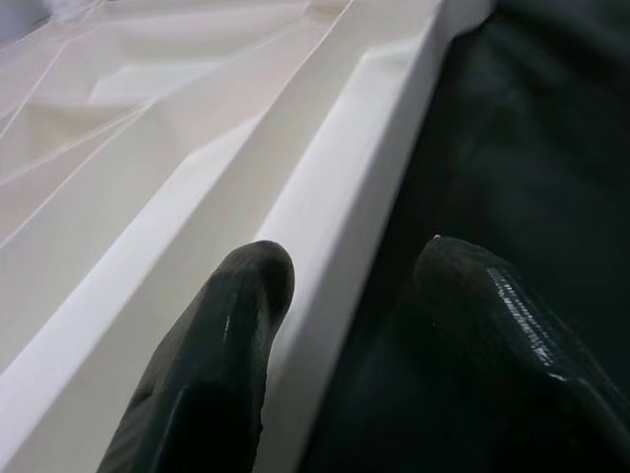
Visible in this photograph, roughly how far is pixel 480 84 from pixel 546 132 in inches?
1.91

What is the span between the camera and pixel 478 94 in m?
0.186

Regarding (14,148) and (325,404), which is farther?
(14,148)

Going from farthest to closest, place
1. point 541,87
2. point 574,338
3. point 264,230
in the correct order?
point 541,87
point 264,230
point 574,338

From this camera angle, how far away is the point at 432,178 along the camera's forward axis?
15.7 centimetres

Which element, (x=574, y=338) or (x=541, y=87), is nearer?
(x=574, y=338)

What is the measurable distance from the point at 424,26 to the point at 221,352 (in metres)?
0.190

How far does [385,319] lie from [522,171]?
0.260 feet

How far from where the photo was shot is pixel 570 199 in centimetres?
13.2

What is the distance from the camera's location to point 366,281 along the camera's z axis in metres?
0.130

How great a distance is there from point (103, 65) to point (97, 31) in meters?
0.029

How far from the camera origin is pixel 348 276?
0.403ft

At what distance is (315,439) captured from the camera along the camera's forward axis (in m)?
0.102

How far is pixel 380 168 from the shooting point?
14.7cm

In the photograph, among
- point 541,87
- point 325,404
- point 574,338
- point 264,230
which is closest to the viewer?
point 574,338

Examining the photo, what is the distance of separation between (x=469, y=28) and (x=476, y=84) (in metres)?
0.052

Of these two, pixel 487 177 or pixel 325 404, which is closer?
pixel 325 404

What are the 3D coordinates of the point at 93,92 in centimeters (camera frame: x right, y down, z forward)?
(-15.2, -9.6, 26.7)

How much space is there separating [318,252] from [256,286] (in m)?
0.042

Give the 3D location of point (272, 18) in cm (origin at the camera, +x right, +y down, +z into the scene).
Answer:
(-2.6, -12.0, 22.1)

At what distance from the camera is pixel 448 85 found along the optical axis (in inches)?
7.85

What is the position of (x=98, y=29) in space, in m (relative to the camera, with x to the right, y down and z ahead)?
(-0.158, -0.147, 0.285)

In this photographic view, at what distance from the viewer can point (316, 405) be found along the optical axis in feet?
0.349
